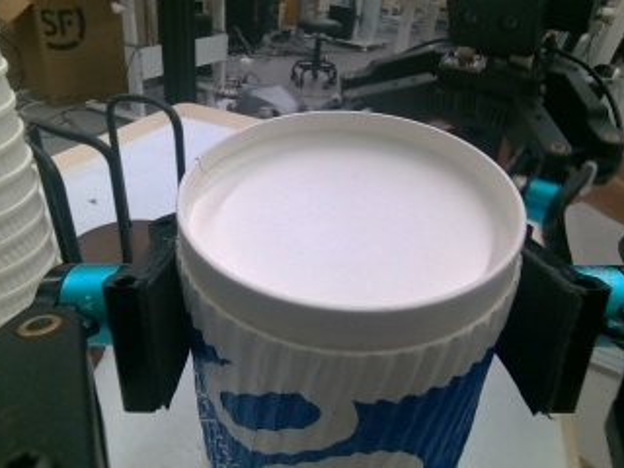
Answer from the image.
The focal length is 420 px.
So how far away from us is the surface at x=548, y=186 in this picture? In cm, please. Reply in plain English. From where the picture was taken, the surface at x=548, y=186 is about 15 centimeters away.
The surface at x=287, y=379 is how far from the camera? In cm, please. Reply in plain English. Along the camera's viewing axis, the surface at x=287, y=379 is 7 centimeters out.
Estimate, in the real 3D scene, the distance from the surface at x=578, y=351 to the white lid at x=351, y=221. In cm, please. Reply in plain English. Going straight from the surface at x=578, y=351 to the white lid at x=351, y=221 covers 5 centimeters.
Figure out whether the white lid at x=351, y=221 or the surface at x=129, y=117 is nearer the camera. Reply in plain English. Of the white lid at x=351, y=221 and the surface at x=129, y=117, the one nearer the lens is the white lid at x=351, y=221.
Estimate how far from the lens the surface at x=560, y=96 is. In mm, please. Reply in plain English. The range from the camera to the surface at x=560, y=96 is 190 millimeters.
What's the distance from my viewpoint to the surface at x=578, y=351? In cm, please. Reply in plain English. Along the camera's viewing axis, the surface at x=578, y=351 is 8 centimeters out.
